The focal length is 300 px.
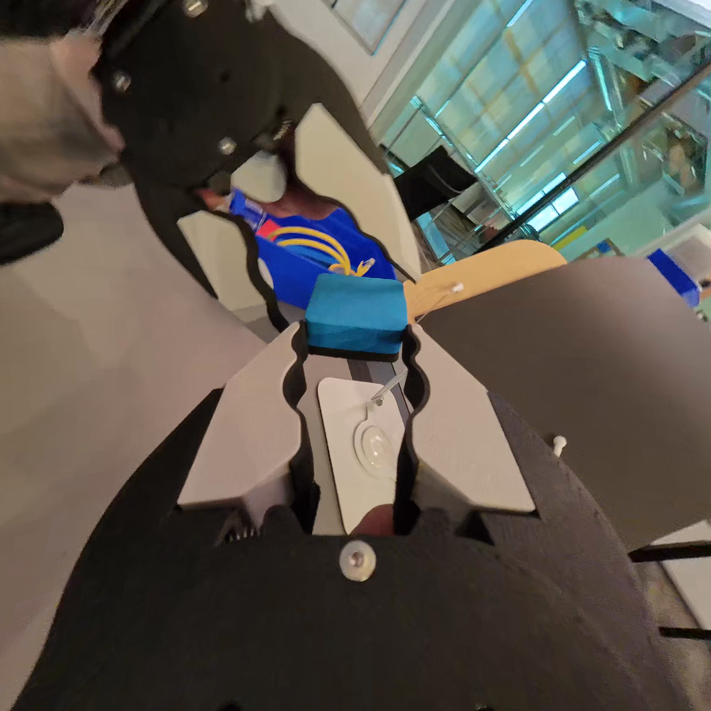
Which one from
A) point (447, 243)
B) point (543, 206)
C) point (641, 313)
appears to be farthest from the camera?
point (447, 243)

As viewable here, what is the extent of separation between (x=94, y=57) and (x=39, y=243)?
246mm

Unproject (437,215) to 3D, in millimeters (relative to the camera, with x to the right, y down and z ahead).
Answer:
(1273, -2176, 4630)

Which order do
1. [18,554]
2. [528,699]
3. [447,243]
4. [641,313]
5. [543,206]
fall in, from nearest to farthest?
[528,699] → [18,554] → [641,313] → [543,206] → [447,243]

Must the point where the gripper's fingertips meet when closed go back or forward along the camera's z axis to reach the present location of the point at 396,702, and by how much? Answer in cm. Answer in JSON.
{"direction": "back", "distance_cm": 11.6}

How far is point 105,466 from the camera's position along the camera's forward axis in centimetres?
24.8

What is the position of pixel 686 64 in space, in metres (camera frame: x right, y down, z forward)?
(2.997, -2.628, 2.699)

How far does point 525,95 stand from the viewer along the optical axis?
15.187ft

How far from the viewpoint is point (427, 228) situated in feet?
13.779

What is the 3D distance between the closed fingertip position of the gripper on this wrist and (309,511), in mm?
260

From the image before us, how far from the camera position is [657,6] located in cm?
274.4

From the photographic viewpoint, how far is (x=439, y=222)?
4.742m

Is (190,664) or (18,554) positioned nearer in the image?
(190,664)

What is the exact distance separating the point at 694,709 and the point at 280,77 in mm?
4005

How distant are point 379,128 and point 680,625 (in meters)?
6.562

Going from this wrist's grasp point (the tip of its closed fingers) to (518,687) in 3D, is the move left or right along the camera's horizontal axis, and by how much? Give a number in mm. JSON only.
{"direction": "right", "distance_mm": 20}

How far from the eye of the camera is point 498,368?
1.080ft

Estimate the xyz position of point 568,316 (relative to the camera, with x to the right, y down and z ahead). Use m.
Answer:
(0.252, -0.047, 0.353)

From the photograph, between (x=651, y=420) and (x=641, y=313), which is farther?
(x=641, y=313)

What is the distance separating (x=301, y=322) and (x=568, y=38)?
21.776ft

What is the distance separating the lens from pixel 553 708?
3.6 cm

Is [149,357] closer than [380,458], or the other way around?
[149,357]

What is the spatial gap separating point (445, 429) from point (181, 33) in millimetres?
169

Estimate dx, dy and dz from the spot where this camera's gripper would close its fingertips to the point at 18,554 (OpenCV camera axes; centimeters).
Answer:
(-22.4, 14.7, 4.5)

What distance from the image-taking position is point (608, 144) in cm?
130.8

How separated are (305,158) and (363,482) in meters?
0.373

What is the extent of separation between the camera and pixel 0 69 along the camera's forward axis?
0.453ft
